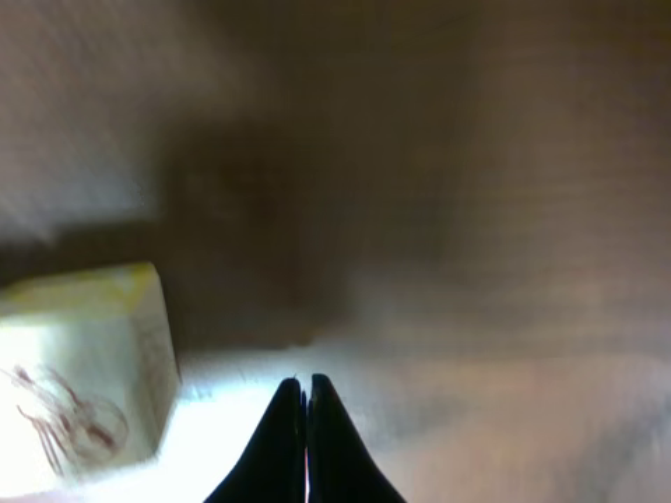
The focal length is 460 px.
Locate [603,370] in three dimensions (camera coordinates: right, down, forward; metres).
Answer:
(0.072, 0.032, 0.129)

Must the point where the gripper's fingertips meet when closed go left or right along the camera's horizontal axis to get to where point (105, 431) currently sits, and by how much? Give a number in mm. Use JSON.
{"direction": "left", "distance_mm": 32}

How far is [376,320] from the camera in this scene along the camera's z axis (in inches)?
4.47

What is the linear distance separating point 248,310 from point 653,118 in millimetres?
110

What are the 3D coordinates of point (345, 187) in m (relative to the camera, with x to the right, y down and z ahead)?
(0.002, -0.015, 0.106)

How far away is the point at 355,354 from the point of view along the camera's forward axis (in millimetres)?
114

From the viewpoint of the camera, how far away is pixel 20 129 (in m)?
0.090

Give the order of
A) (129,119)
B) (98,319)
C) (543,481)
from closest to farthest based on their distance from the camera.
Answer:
(98,319)
(129,119)
(543,481)

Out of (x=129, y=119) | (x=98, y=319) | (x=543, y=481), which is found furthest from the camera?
(x=543, y=481)

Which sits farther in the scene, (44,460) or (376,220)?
(376,220)

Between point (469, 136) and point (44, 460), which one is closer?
point (44, 460)

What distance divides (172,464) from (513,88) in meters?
0.123

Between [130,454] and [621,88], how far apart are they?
134 mm

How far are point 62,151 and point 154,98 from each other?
2.3 centimetres

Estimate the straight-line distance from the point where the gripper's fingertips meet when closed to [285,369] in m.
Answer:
0.018

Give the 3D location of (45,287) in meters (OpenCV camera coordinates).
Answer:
(-0.063, 0.008, 0.093)

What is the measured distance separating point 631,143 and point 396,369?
8.1 centimetres

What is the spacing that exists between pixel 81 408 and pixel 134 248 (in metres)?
0.038

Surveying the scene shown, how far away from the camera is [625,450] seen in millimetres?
135

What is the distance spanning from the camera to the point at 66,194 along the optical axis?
94 millimetres

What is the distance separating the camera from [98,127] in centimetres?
9.3

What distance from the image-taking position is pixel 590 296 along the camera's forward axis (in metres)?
0.123

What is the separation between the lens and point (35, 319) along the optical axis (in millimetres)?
71

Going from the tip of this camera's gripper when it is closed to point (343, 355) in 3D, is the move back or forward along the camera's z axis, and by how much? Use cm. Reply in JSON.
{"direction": "forward", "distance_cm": 1.9}

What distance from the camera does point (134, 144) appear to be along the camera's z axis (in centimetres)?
9.5

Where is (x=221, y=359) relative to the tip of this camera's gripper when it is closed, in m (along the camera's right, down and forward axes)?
(-0.019, -0.008, 0.013)

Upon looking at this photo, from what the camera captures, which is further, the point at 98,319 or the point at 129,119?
the point at 129,119
